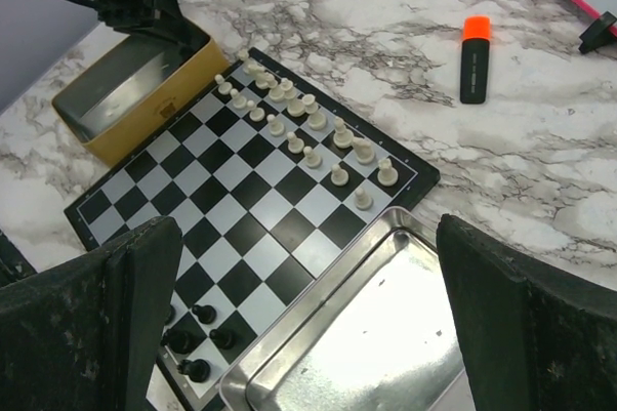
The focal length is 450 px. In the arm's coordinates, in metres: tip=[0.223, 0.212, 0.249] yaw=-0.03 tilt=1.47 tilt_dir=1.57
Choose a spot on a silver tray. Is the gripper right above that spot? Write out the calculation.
Silver tray: at (357, 353)
Going straight down, the gripper lands at: (391, 358)
Error right in the picture ≈ -0.025 m
Error up in the picture ≈ 0.005 m
Picture right, in the arm's axes = (cos(yaw), sin(yaw)) = (cos(-0.03), sin(-0.03)) = (1.000, -0.030)
Picture up, in the arm's axes = (-sin(yaw), cos(yaw)) = (0.030, 1.000)
Move = error right × picture right + error up × picture up = -0.025 × (1.000, -0.030) + 0.005 × (0.030, 1.000) = (-0.025, 0.006) m
Target = tip + move = (0.223, 0.212) + (-0.025, 0.006) = (0.198, 0.218) m
Distance to move = √((-0.025)² + 0.006²) = 0.026 m
Lined up (within 0.02 m)? 0.026 ≥ 0.02, so no
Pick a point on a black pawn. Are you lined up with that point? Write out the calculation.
Black pawn: at (206, 314)
Going straight down, the gripper lands at: (391, 358)
Error right in the picture ≈ -0.148 m
Error up in the picture ≈ 0.039 m
Picture right, in the arm's axes = (cos(yaw), sin(yaw)) = (cos(-0.03), sin(-0.03)) = (1.000, -0.030)
Picture up, in the arm's axes = (-sin(yaw), cos(yaw)) = (0.030, 1.000)
Move = error right × picture right + error up × picture up = -0.148 × (1.000, -0.030) + 0.039 × (0.030, 1.000) = (-0.147, 0.043) m
Target = tip + move = (0.223, 0.212) + (-0.147, 0.043) = (0.076, 0.255) m
Distance to move = √((-0.147)² + 0.043²) = 0.153 m
Lined up (within 0.02 m)? 0.153 ≥ 0.02, so no
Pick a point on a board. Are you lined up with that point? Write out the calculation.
Board: at (270, 221)
Going straight down, the gripper lands at: (391, 358)
Error right in the picture ≈ -0.097 m
Error up in the picture ≈ 0.118 m
Picture right, in the arm's axes = (cos(yaw), sin(yaw)) = (cos(-0.03), sin(-0.03)) = (1.000, -0.030)
Picture up, in the arm's axes = (-sin(yaw), cos(yaw)) = (0.030, 1.000)
Move = error right × picture right + error up × picture up = -0.097 × (1.000, -0.030) + 0.118 × (0.030, 1.000) = (-0.093, 0.121) m
Target = tip + move = (0.223, 0.212) + (-0.093, 0.121) = (0.130, 0.333) m
Distance to move = √((-0.093)² + 0.121²) = 0.153 m
Lined up (within 0.02 m)? 0.153 ≥ 0.02, so no
